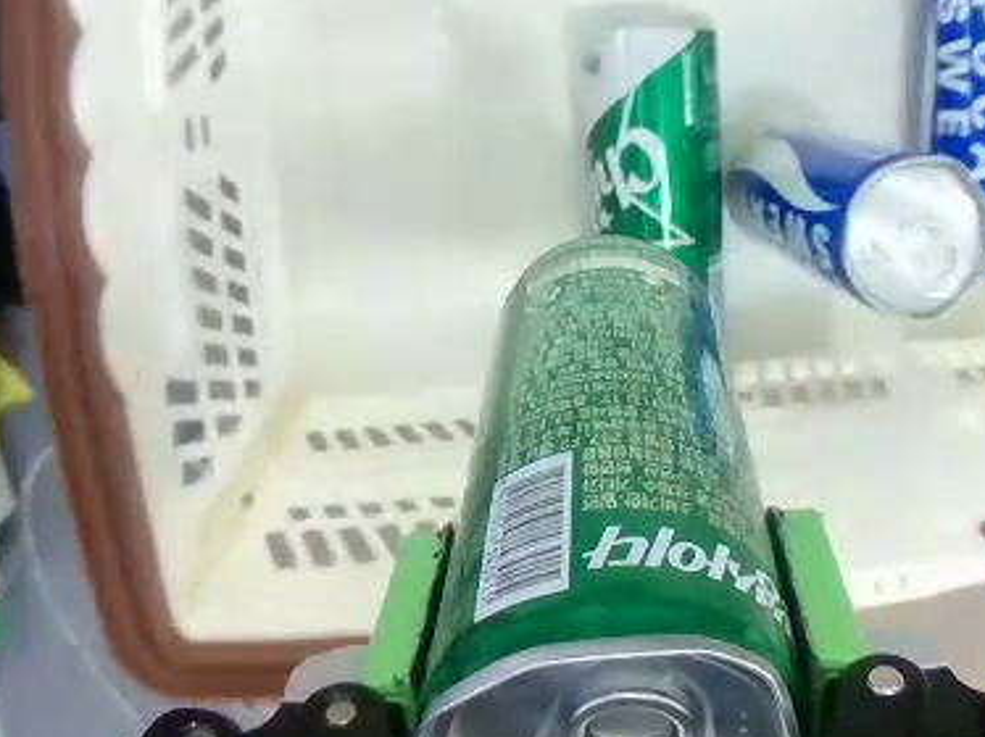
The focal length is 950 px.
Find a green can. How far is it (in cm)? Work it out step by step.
Position in the image: (643, 56)
Endpoints: (588, 152), (717, 145)
Size in the image = √((717 − 588)² + (152 − 145)²) = 129 px
Actual size ≈ 4.8 cm
Distance = focal length × actual size / size in the image = 950 × 4.8 / 129 = 35.3 cm
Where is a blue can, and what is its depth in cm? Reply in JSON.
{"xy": [983, 6], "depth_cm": 34.8}
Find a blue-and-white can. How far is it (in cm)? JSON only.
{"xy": [883, 222], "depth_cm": 27.5}
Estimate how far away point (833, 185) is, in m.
0.292
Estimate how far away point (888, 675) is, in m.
0.101
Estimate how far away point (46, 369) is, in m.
0.183
